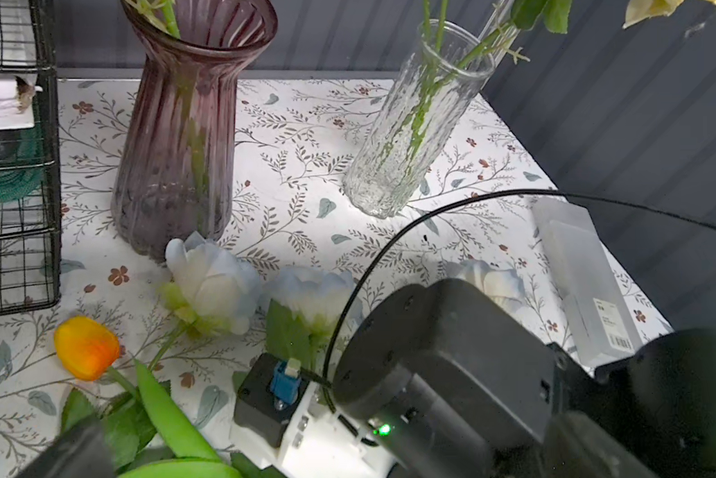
Left or right of the gripper: the orange bud flower at (88, 346)? -> left
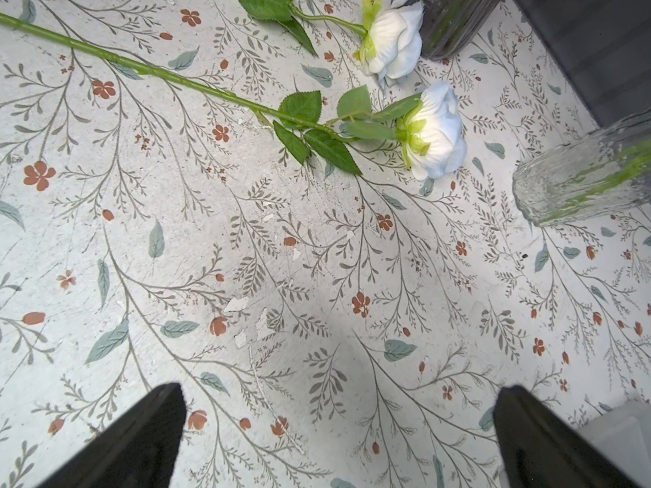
Left or right of the gripper: the inner loose rose at (394, 40)? -> right
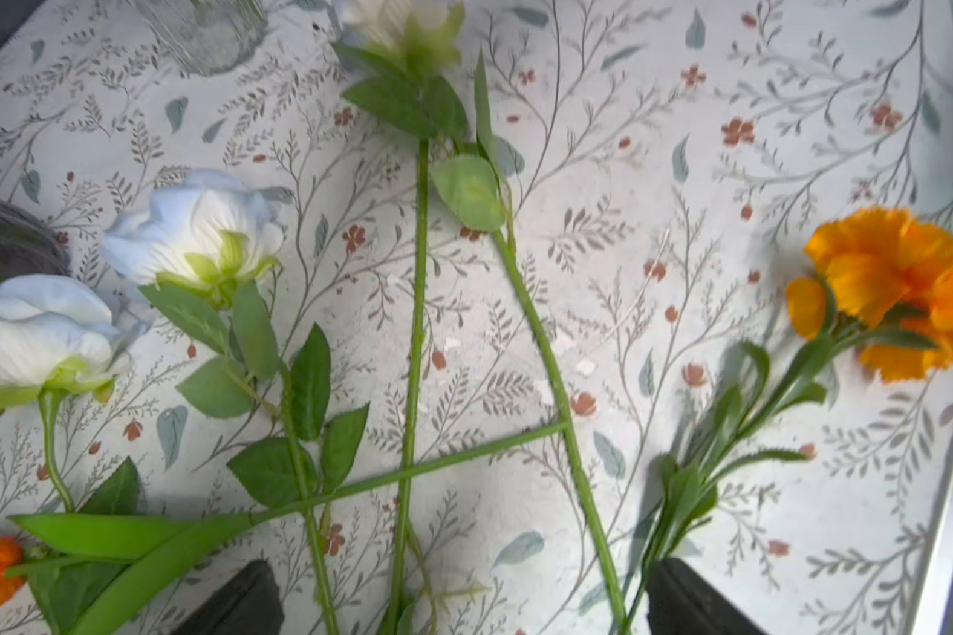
Left or right of the gripper: the orange marigold at (910, 288)? -> right
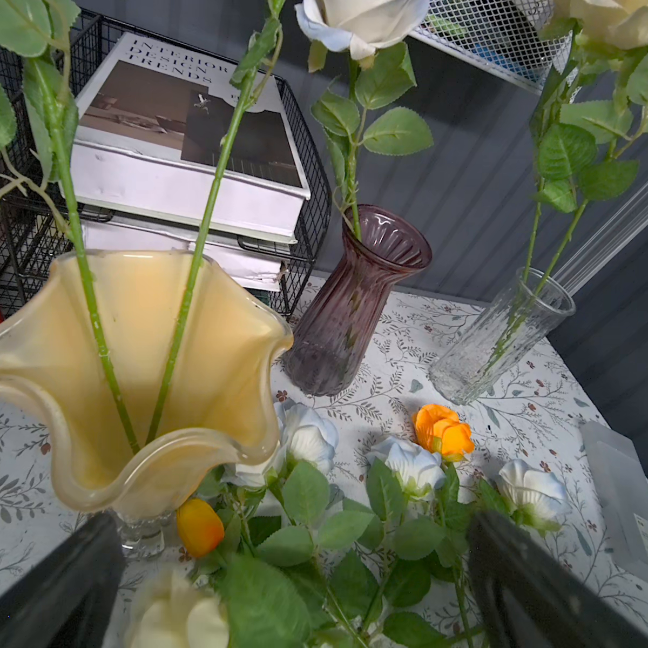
Left or right of the gripper: the creamy-yellow vase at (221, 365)? -> left
